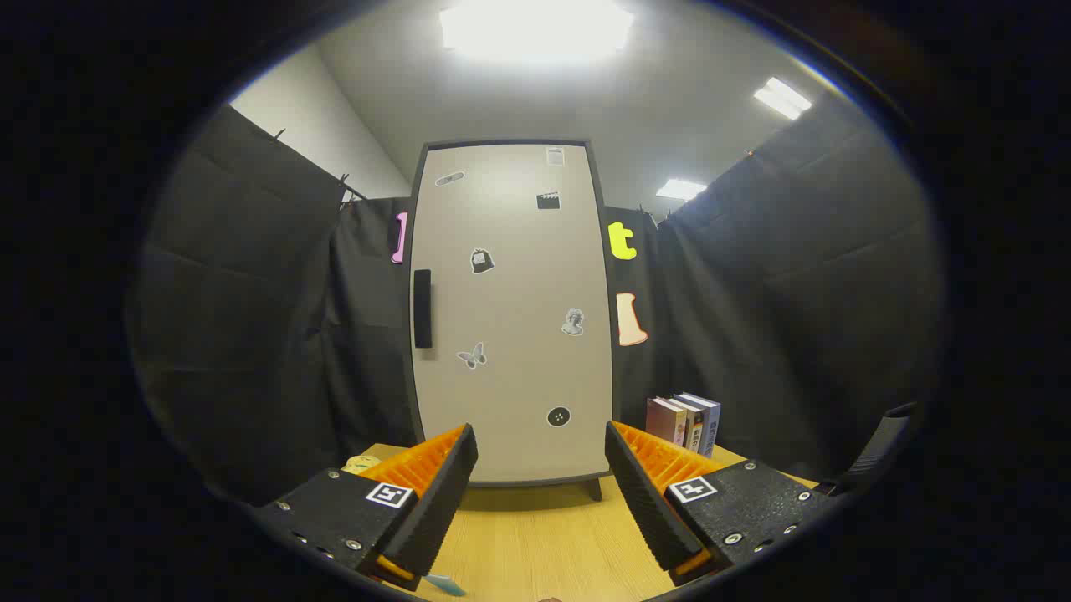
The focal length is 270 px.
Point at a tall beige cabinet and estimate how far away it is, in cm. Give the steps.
Pixel: (510, 318)
Edge pixels: (409, 326), (609, 316)
Span in pixels = √((609 - 409)² + (326 - 316)²) = 200 px
Physical span ≈ 31.1 cm
Depth = focal length × physical span / span in pixels = 270 × 31.1 / 200 = 42.0 cm
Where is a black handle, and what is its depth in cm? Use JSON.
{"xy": [422, 308], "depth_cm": 38.4}
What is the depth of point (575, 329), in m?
0.415
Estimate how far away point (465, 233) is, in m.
0.413
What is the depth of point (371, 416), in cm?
92.4
